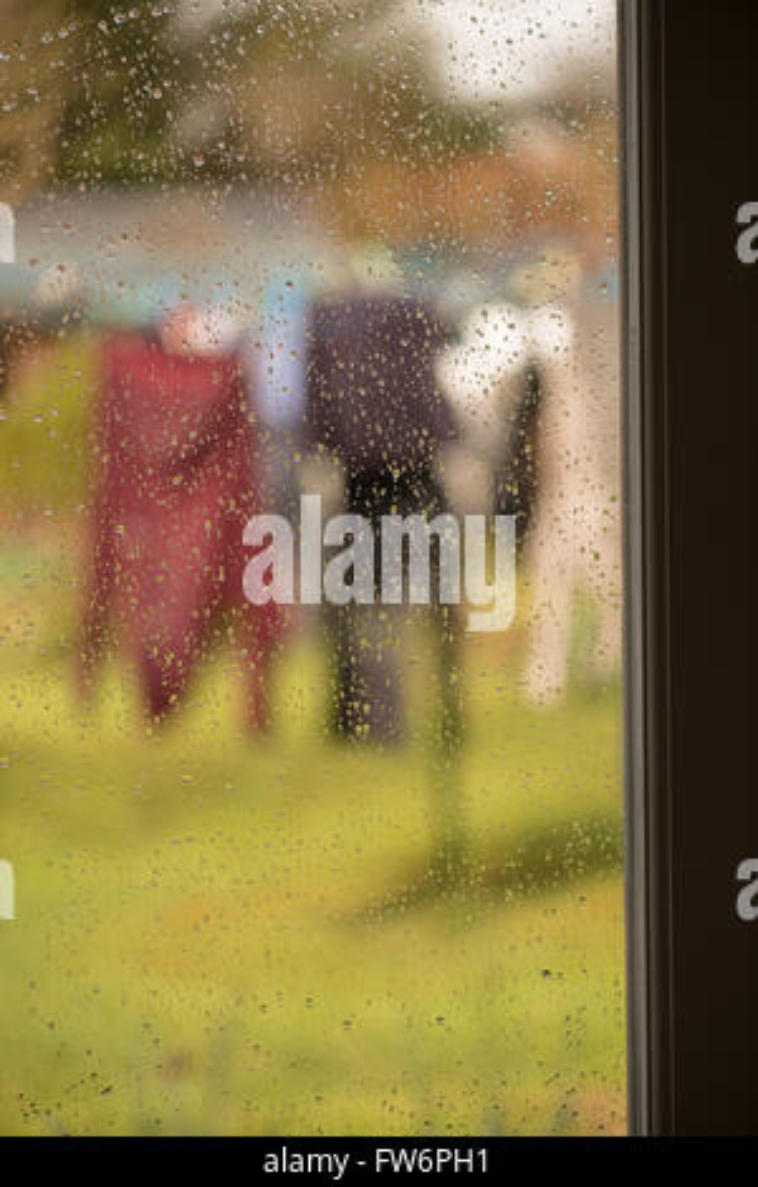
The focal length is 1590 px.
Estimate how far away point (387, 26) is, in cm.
356.3
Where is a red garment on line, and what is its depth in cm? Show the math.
Location: (173, 516)
Endpoints: (157, 344), (178, 703)
Size in the image = sqrt((178 - 157)^2 + (703 - 344)^2) = 360 px
Physical size: about 80.0 cm
Distance = focal length * physical size / size in the image = 1590 * 80.0 / 360 = 353.3 cm
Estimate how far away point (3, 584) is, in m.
3.500
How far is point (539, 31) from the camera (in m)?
3.581
